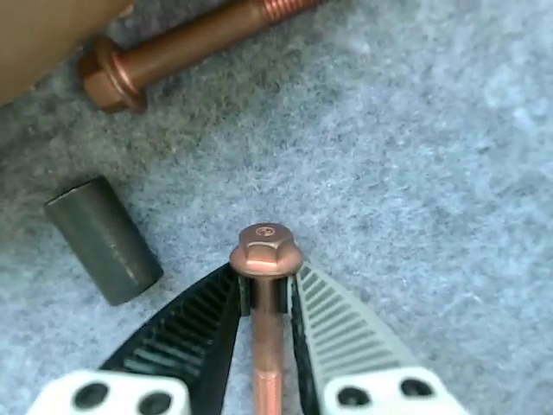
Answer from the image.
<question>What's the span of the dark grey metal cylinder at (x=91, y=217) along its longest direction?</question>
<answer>around 3.3cm</answer>
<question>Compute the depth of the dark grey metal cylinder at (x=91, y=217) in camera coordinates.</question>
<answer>around 10.1cm</answer>
